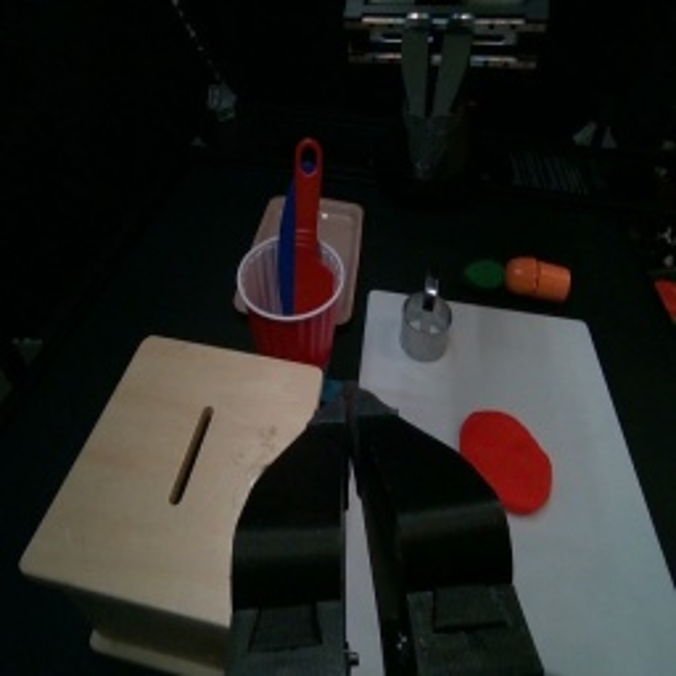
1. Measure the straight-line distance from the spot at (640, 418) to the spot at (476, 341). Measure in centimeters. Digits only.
16.9
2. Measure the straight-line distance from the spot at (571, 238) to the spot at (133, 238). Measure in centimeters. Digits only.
61.7
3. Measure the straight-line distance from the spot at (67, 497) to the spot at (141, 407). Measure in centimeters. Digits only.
5.7
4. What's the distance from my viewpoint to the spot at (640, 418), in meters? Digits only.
0.415
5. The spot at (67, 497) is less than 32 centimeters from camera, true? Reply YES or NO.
YES
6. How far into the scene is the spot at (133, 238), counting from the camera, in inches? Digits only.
22.5
